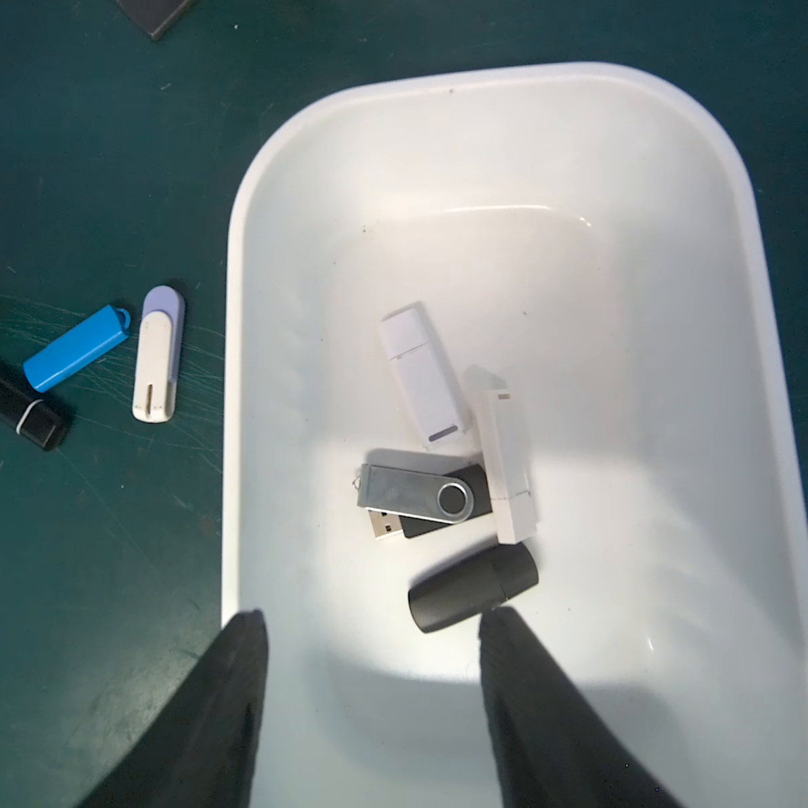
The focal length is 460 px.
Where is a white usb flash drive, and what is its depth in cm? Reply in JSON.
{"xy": [428, 390], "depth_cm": 20.5}
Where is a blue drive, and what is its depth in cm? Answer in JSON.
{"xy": [90, 340], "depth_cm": 22.2}
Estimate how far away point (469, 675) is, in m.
0.192
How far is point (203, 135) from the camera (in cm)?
24.0
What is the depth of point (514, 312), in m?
0.207
